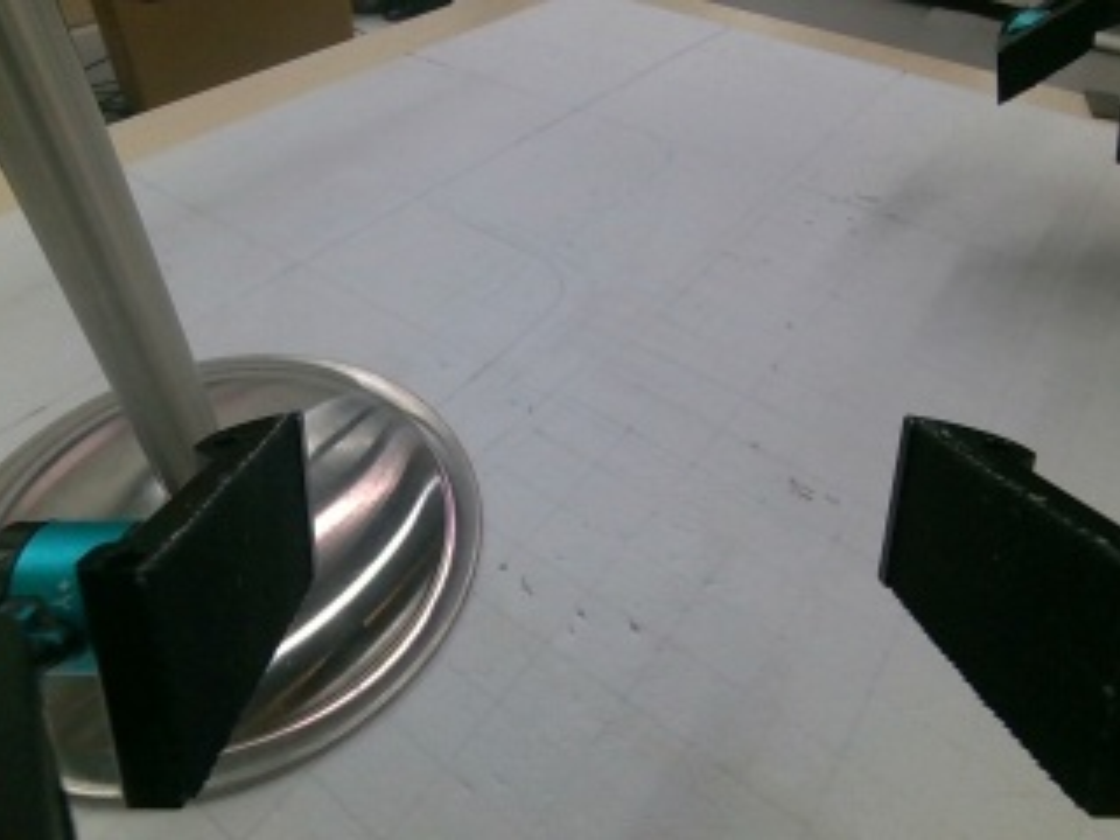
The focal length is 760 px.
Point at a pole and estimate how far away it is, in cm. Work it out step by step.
Location: (71, 229)
Edges: (43, 248), (134, 203)
Apparent size = √((134 - 43)² + (248 - 203)²) = 102 px
True size ≈ 1.9 cm
Distance from the camera = focal length · true size / apparent size = 760 · 1.9 / 102 = 14.2 cm
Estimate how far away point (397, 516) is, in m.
0.216
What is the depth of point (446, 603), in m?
0.201
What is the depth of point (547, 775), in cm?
17.3
